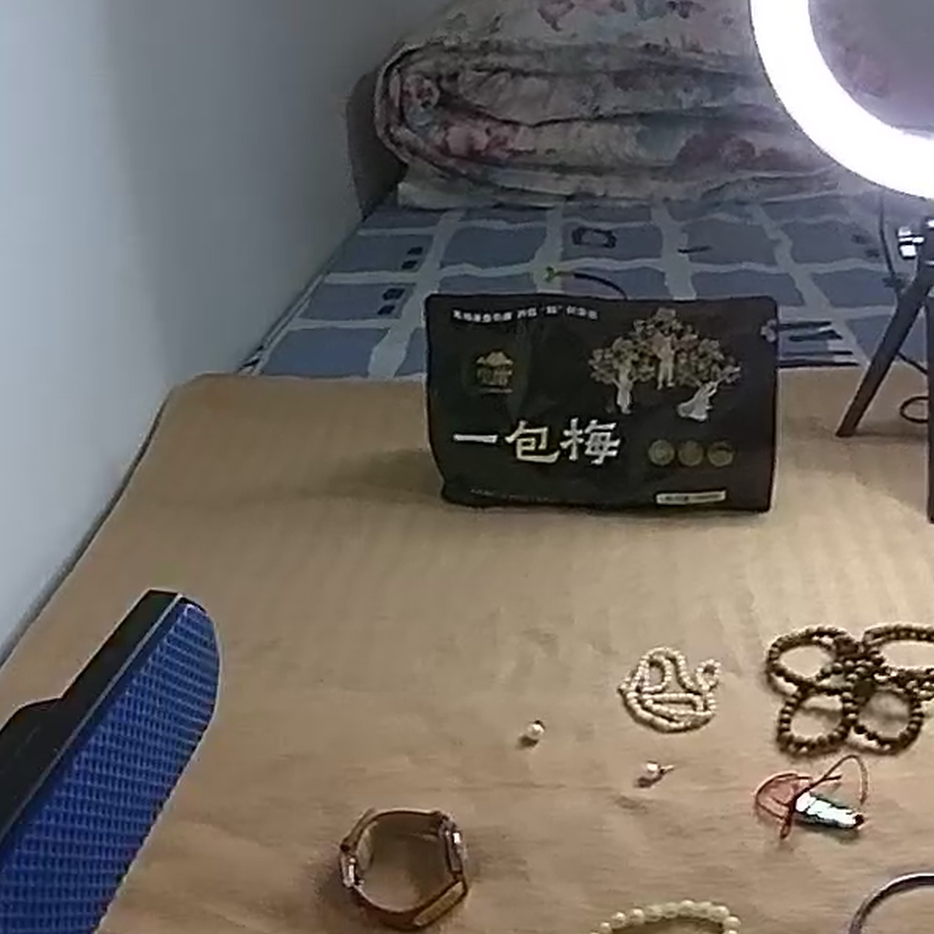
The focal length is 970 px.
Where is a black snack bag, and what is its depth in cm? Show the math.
Location: (599, 423)
Edges: (425, 397), (777, 407)
Size in the image = √((777 - 425)² + (407 - 397)²) = 352 px
True size ≈ 23.5 cm
Depth = focal length · true size / size in the image = 970 · 23.5 / 352 = 64.8 cm
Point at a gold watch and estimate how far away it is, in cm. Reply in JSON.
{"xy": [403, 862], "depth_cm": 38.2}
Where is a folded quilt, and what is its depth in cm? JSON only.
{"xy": [587, 112], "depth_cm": 135.5}
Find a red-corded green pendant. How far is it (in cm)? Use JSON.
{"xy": [816, 797], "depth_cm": 41.2}
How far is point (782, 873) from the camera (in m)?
0.374
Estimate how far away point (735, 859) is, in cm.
38.4
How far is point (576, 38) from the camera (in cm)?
130.1
